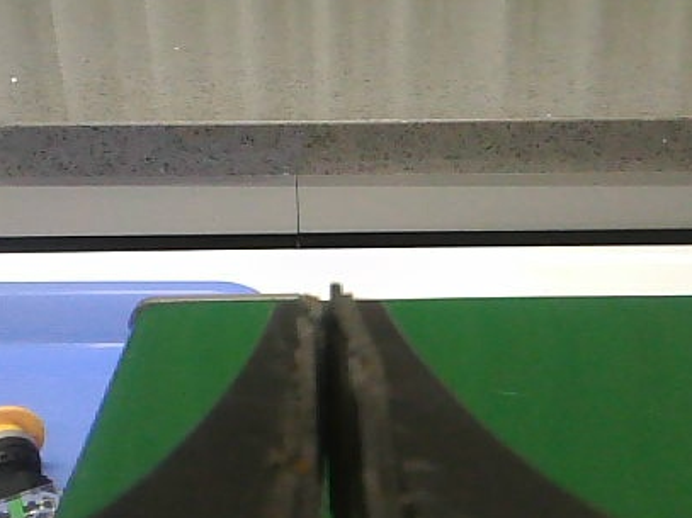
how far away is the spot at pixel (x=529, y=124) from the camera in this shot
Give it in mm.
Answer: 557
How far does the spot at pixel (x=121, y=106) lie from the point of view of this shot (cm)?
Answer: 59.5
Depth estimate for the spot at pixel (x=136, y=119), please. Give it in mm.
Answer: 567
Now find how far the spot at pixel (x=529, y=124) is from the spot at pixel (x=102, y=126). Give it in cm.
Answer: 28.9
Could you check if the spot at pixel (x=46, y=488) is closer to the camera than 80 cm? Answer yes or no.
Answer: Yes
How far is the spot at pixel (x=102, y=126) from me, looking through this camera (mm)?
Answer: 559
